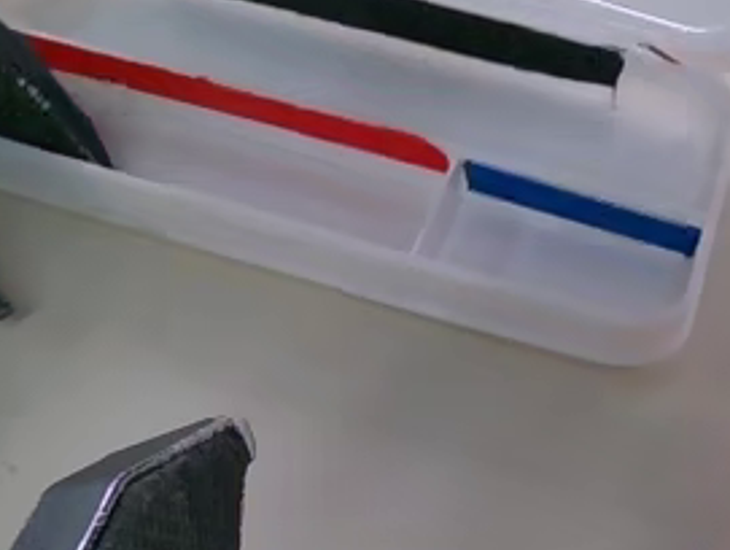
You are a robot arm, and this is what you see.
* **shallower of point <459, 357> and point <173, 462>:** Point <173, 462>.
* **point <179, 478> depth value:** 3.5 inches.
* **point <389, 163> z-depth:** 10.8 inches.
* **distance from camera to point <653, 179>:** 11.0 inches.
